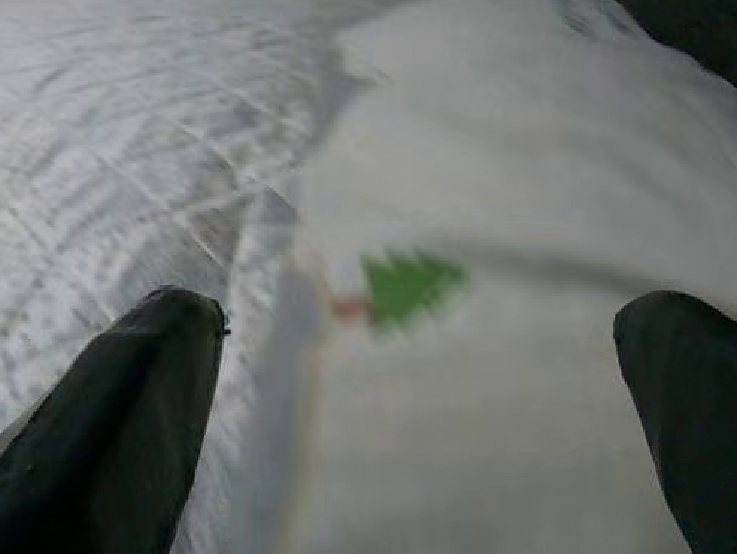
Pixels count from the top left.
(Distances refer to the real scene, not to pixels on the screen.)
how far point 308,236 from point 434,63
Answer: 156 millimeters.
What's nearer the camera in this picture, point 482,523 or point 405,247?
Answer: Point 482,523.
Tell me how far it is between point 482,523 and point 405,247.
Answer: 118 millimeters.
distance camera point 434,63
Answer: 390 millimeters.
